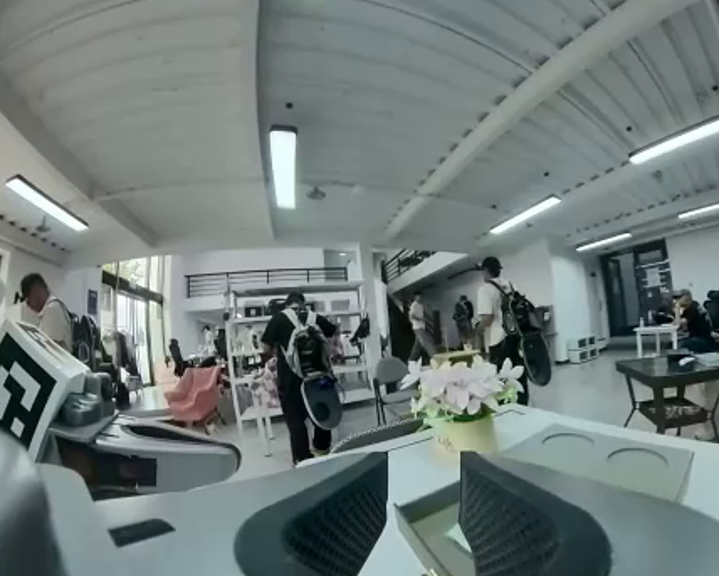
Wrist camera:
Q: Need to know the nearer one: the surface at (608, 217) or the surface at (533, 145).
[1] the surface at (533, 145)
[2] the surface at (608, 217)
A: [1] the surface at (533, 145)
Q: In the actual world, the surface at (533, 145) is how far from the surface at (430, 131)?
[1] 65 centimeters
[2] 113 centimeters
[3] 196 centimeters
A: [2] 113 centimeters
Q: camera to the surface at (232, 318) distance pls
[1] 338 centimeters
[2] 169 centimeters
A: [1] 338 centimeters
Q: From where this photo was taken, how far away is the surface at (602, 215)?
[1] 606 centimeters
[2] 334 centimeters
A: [2] 334 centimeters
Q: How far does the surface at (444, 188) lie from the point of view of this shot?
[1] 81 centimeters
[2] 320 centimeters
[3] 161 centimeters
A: [2] 320 centimeters
